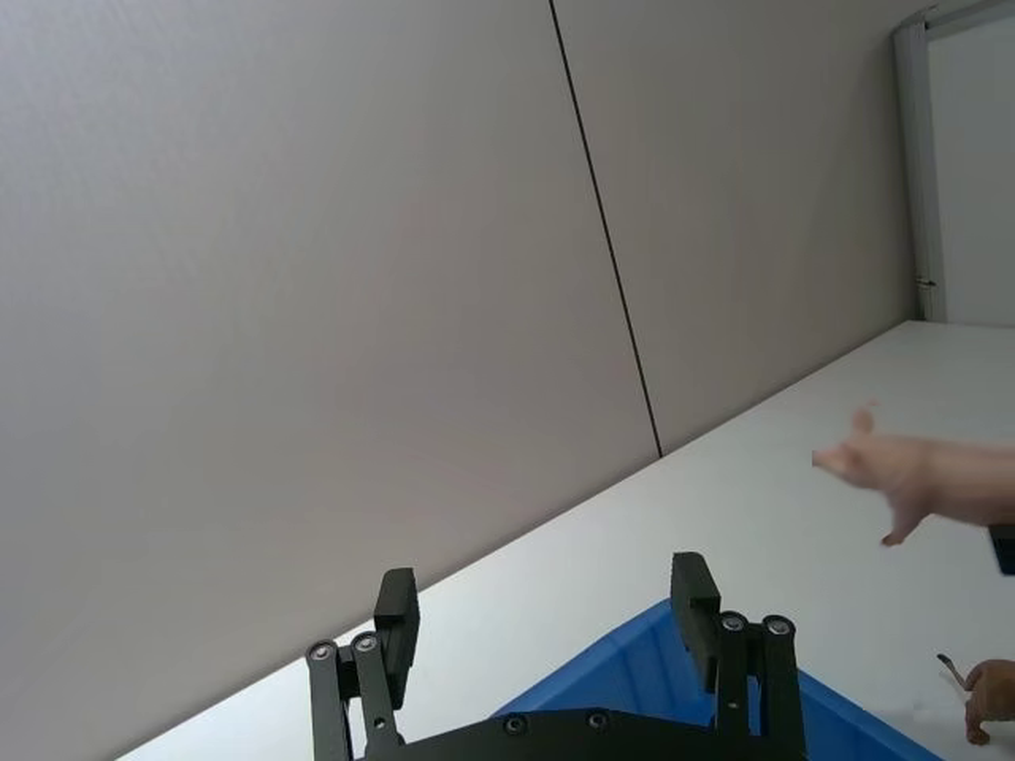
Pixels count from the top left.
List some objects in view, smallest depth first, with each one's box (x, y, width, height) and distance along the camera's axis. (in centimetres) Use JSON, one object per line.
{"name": "blue plastic bin", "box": [496, 601, 444, 160], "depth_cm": 35.3}
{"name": "whiteboard", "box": [896, 0, 119, 327], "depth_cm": 69.2}

